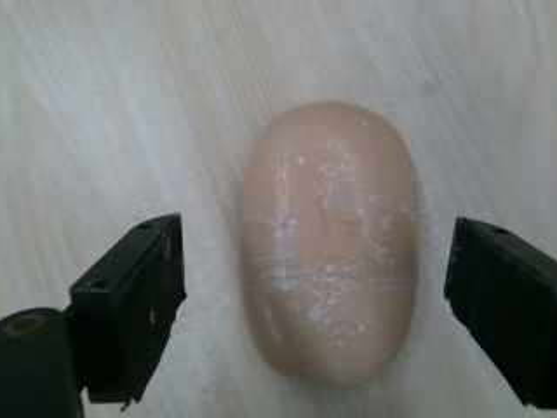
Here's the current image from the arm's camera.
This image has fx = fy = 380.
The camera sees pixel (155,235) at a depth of 3.3 inches.
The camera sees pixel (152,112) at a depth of 5.6 inches.
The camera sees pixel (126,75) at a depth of 5.6 inches.
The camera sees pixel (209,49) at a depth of 5.6 inches.
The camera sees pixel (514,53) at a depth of 5.6 inches.
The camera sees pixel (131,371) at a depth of 2.7 inches.
